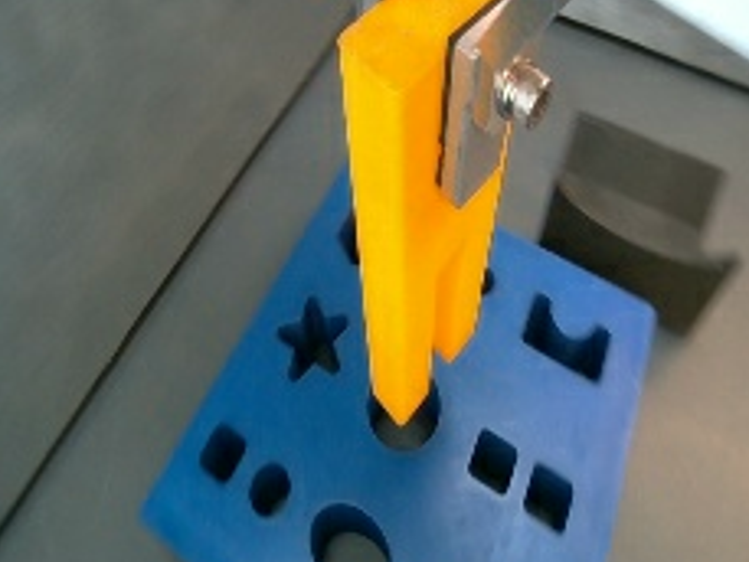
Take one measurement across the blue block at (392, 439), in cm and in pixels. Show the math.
Physical size: about 22.7 cm
Edge pixels: (229, 358), (607, 546)
Size in the image = sqrt((607 - 229)^2 + (546 - 358)^2) = 422 px
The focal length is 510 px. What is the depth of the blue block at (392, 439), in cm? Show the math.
Depth = focal length * physical size / size in the image = 510 * 22.7 / 422 = 27.4 cm
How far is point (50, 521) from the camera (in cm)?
32.1
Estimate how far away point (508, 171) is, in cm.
44.2
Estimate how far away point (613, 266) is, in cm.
35.8
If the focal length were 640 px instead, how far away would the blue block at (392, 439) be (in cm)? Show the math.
Depth = focal length * physical size / size in the image = 640 * 22.7 / 422 = 34.4 cm
